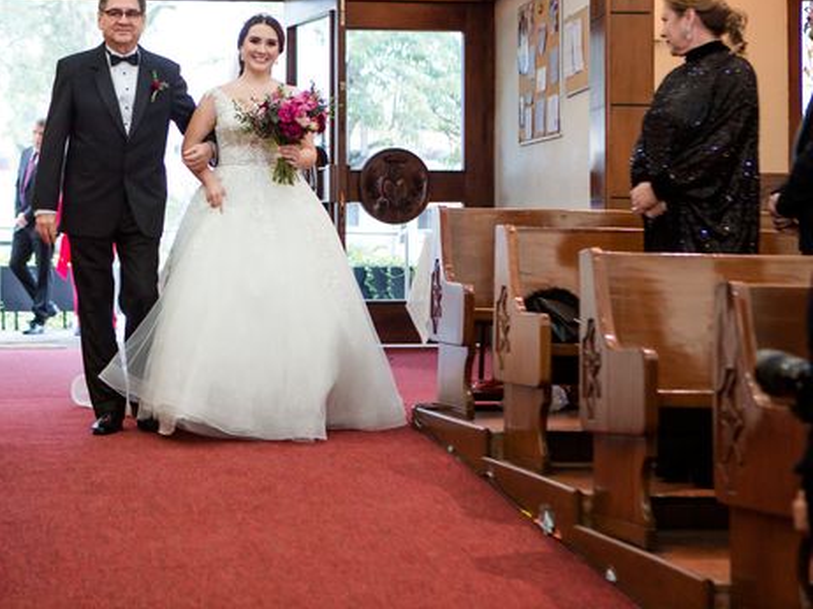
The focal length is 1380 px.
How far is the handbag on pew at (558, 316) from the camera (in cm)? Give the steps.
Edge pixels: (556, 286), (556, 342)
Real size ≈ 19.6 cm
Size in the image = 342 - 286 = 56 px
Depth = focal length * real size / size in the image = 1380 * 19.6 / 56 = 483.0 cm
